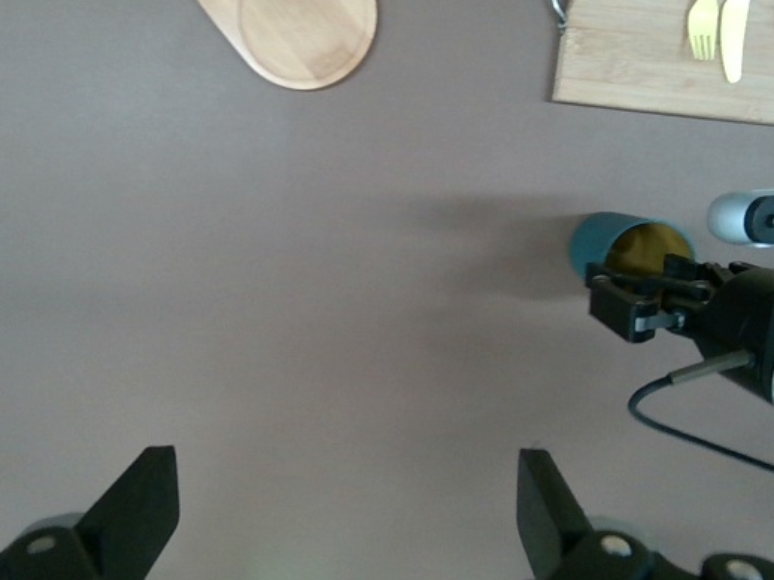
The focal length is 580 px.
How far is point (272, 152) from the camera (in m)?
0.57
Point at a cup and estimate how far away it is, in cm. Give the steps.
Pixel: (625, 242)
Edges: (570, 244), (689, 242)
Size in pixels = sqrt((689 - 570)^2 + (244 - 242)^2) = 119 px
Real size ≈ 10.6 cm
Distance = focal length * real size / size in pixels = 580 * 10.6 / 119 = 51.7 cm
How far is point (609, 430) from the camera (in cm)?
61.8
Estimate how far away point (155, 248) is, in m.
0.59
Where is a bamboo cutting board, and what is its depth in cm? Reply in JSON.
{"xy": [625, 58], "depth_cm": 53.4}
